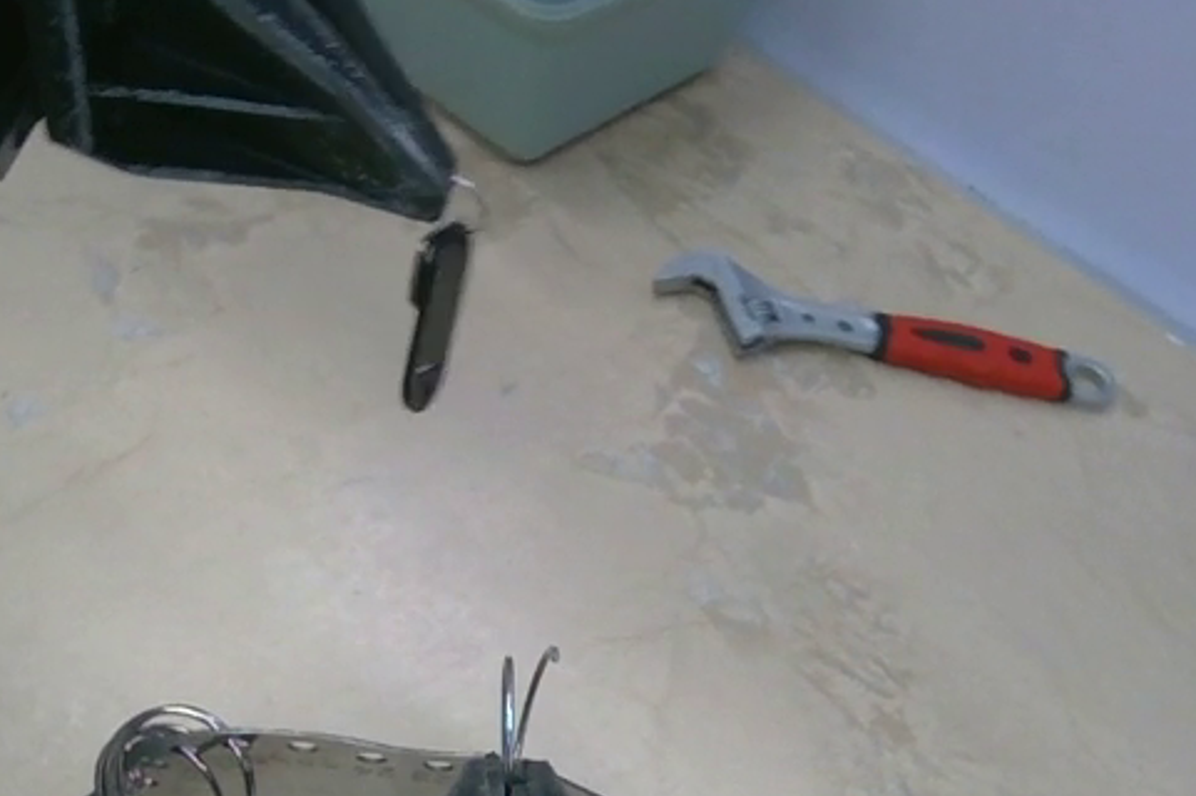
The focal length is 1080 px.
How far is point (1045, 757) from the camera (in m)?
0.470
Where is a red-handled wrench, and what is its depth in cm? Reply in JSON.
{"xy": [963, 354], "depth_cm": 57.3}
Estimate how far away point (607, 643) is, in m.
0.476
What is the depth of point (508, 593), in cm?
48.4
